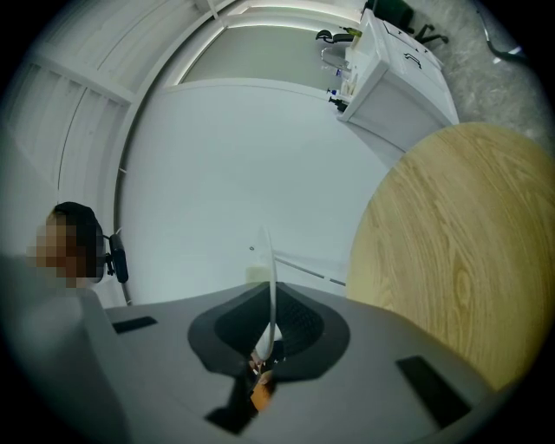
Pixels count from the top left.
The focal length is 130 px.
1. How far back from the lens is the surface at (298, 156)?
750 millimetres.
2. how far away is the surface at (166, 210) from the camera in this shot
847 millimetres.
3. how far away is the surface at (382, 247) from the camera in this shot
297 millimetres.
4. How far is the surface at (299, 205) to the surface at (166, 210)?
1017 millimetres.
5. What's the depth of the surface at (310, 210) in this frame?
786 millimetres.
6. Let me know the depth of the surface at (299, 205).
786 millimetres.
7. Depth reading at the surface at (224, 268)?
867 millimetres.
